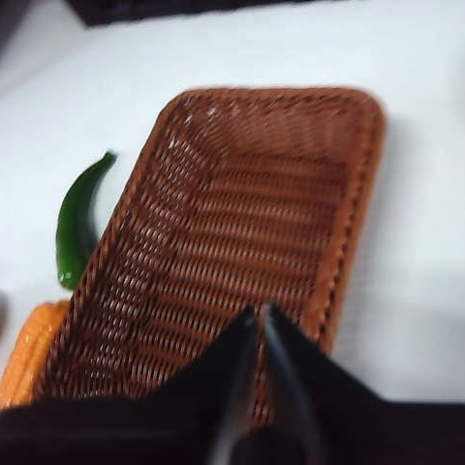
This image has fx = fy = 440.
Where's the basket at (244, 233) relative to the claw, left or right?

Relative to the end effector, the basket at (244, 233) falls on the left.

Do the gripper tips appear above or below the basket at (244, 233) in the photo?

The gripper tips appear below the basket at (244, 233) in the photo.

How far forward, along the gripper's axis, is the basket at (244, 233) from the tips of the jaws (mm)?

The gripper's remaining advance to be level with the basket at (244, 233) is 230 millimeters.

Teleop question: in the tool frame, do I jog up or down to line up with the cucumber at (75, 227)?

To aim directly at the cucumber at (75, 227), the end effector must shift, in its own frame, down.

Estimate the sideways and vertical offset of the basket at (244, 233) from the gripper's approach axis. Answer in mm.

In the tool frame, pointing the fingers straight at the basket at (244, 233) calls for a shift of 14 millimeters left and 60 millimeters down.

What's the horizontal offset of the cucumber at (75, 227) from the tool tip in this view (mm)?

Measured left/right from the fingertips, the cucumber at (75, 227) sits 177 millimeters left.

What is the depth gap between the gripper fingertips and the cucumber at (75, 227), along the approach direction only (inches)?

Depth-wise, along the approach, the cucumber at (75, 227) lies in front of the fingers by 11.2 inches.

